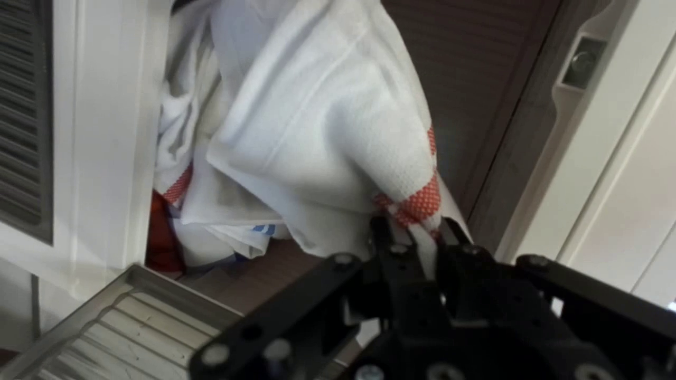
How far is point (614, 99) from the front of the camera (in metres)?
0.147

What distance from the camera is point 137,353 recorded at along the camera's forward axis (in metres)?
0.219

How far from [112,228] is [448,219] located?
20.9cm

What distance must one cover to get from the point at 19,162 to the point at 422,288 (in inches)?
11.31

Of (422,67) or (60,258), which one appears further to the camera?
(422,67)

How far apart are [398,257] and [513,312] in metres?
0.039

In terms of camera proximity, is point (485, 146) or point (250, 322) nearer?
point (250, 322)

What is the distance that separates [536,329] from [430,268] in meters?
0.059

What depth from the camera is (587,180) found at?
0.155 metres

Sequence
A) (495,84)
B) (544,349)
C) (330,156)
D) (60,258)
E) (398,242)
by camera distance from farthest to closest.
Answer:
(495,84) > (60,258) > (330,156) > (398,242) > (544,349)

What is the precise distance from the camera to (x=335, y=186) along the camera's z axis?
16.7 cm

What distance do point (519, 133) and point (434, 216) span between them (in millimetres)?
247

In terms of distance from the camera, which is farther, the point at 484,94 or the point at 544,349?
the point at 484,94

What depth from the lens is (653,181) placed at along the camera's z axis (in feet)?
0.494

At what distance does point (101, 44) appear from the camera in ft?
0.686

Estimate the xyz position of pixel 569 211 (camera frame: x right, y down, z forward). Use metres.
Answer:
(0.094, 0.008, 0.159)

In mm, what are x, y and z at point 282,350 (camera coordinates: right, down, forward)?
(-12, 35, 86)

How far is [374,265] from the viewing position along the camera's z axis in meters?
0.128

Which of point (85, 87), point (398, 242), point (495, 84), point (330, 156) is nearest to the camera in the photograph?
point (398, 242)

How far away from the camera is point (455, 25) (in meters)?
0.394

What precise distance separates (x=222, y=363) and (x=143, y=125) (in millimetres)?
180

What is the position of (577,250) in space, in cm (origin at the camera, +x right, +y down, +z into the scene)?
(10.0, 2.5, 16.3)

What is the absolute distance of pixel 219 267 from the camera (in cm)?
33.1
